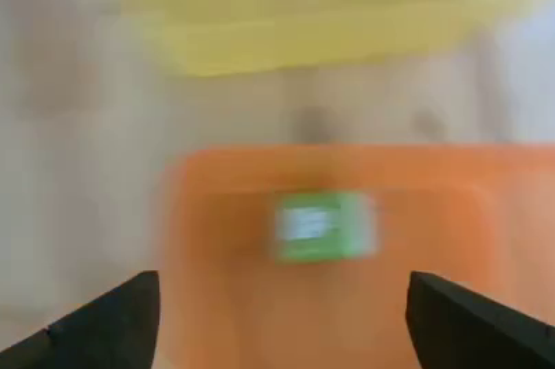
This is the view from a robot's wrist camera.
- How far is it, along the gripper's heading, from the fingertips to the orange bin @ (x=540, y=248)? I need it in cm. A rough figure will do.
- 13cm ahead.
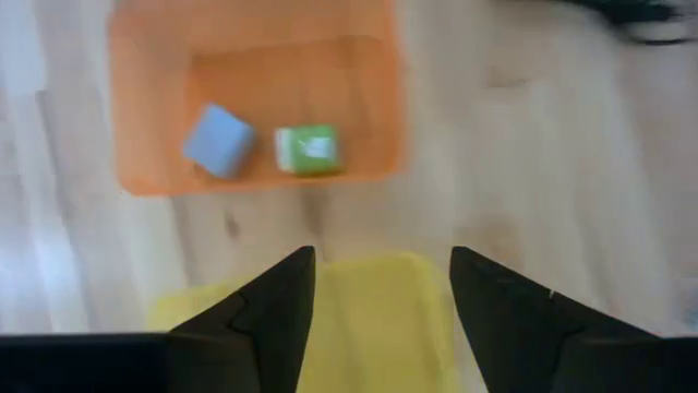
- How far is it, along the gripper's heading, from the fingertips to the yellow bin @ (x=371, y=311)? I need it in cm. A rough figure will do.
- 13cm ahead.
